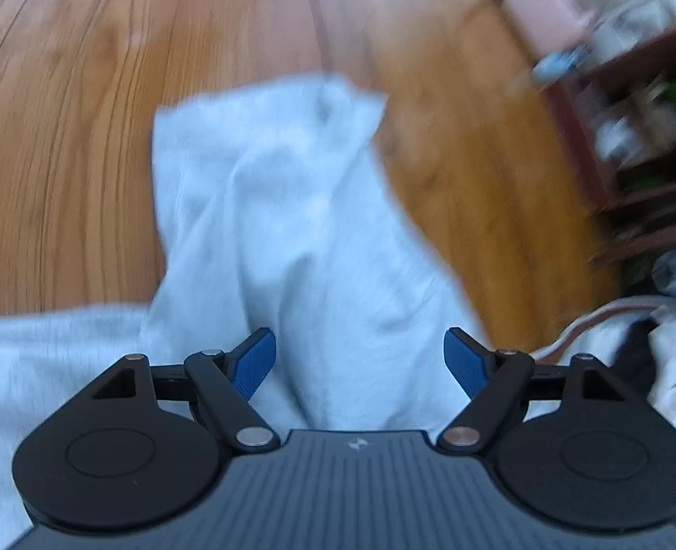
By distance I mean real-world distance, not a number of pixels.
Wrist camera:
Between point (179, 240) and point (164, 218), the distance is 1.4 centimeters.
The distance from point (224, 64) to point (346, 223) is 13.2 centimeters.
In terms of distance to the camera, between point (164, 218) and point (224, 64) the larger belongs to point (224, 64).
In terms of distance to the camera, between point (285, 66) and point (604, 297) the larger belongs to point (604, 297).
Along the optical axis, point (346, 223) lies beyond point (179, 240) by 5.9 centimeters.
